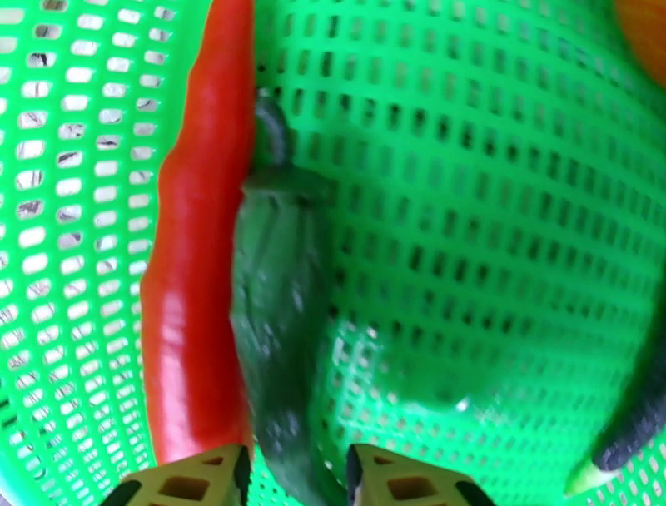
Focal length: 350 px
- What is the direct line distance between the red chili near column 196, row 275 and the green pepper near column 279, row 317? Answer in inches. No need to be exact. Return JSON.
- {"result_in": 1}
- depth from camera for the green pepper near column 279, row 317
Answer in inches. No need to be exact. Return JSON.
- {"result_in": 3}
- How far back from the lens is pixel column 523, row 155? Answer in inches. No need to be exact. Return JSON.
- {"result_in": 3}
